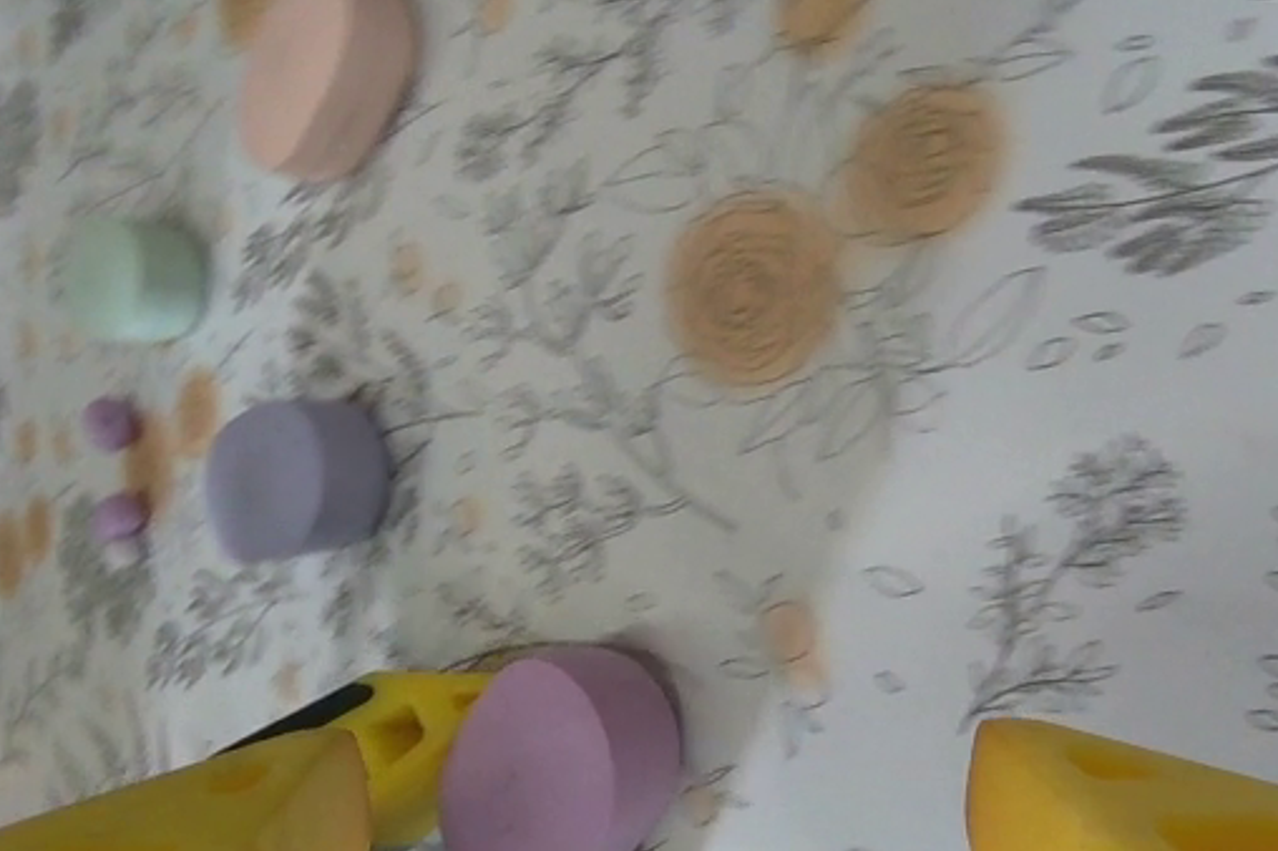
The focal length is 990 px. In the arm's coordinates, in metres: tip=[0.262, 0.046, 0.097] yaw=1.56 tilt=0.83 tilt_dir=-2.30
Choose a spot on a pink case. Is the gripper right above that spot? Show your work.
Pink case: pixel (333, 56)
Going straight down, the gripper lands at: (1002, 639)
Error right in the picture: about -0.145 m
Error up in the picture: about 0.129 m
Picture right, in the arm's axes = (cos(yaw), sin(yaw)) = (cos(1.56), sin(1.56)) = (0.011, 1.000)
Picture up, in the arm's axes = (-sin(yaw), cos(yaw)) = (-1.000, 0.011)
Move = error right * picture right + error up * picture up = -0.145 * (0.011, 1.000) + 0.129 * (-1.000, 0.011) = (-0.131, -0.144) m
Target = tip + move = (0.262, 0.046) + (-0.131, -0.144) = (0.131, -0.098) m
Length of the move = sqrt((-0.131)^2 + (-0.144)^2) = 0.195 m
Lined up (within 0.02 m)? 0.195 >= 0.02, so no
